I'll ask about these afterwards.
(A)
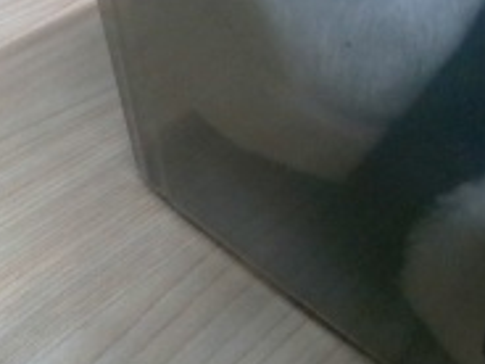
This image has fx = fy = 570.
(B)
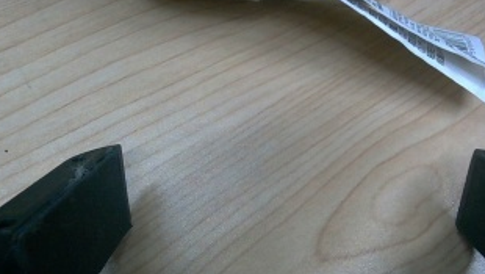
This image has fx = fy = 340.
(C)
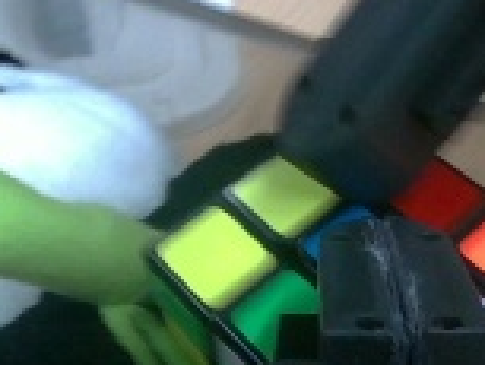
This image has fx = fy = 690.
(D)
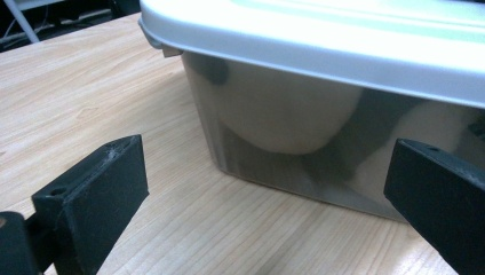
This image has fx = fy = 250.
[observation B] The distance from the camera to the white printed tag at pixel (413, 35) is 0.111 m.
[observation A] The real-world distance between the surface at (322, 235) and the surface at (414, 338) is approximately 0.031 m.
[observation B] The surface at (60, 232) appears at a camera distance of 0.063 m.
